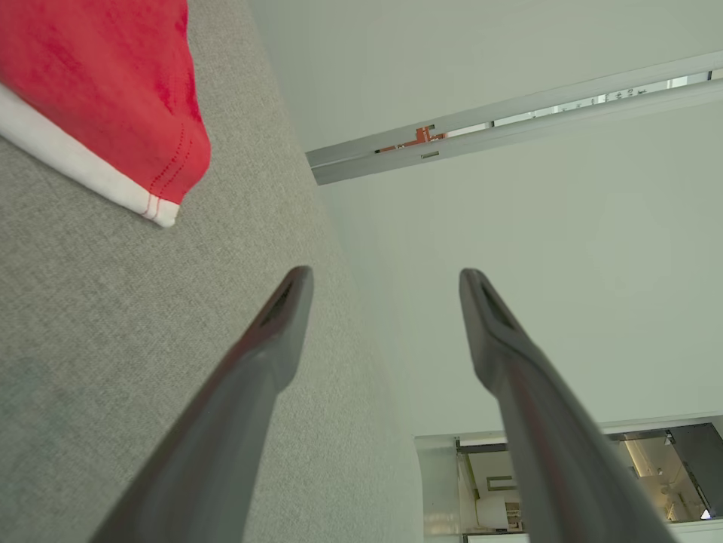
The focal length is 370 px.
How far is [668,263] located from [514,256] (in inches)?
13.27

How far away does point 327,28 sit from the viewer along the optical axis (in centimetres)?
60.6

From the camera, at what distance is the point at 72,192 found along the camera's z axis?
0.149m

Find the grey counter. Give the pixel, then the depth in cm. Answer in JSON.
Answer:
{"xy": [42, 338], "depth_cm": 13.2}

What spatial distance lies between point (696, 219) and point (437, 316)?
0.589 metres

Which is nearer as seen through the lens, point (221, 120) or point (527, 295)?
point (221, 120)

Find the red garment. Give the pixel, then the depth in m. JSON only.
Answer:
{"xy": [96, 75], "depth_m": 0.138}

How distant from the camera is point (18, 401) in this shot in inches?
4.86

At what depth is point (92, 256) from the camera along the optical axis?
15.3 cm

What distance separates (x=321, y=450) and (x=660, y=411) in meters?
1.205

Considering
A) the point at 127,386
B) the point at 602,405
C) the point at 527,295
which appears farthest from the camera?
the point at 602,405

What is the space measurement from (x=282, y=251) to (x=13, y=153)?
183mm

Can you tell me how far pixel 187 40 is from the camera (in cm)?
22.7

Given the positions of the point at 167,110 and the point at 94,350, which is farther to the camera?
the point at 167,110

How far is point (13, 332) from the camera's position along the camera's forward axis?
125mm

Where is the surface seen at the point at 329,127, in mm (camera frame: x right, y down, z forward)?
(-62, -279, 703)

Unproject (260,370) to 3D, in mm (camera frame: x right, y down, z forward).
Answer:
(-20, 20, 76)

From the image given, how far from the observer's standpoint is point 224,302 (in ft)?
0.735

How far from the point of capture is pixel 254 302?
0.251 m
